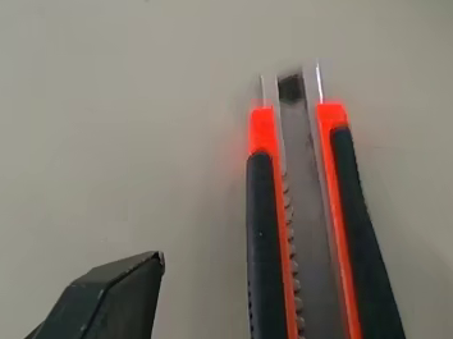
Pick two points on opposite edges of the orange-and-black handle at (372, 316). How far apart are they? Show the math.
Actual size ~ 1.0 cm
Opposite edges: (347, 321), (398, 313)
Apparent size = sqrt((398 - 347)**2 + (321 - 313)**2) = 52 px
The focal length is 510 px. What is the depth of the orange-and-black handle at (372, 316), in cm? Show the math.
Depth = focal length * actual size / apparent size = 510 * 1.0 / 52 = 9.8 cm
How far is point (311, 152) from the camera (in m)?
0.140
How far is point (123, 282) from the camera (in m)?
0.081
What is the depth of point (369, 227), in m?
0.117
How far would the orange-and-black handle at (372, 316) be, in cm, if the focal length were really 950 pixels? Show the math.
Depth = focal length * actual size / apparent size = 950 * 1.0 / 52 = 18.3 cm
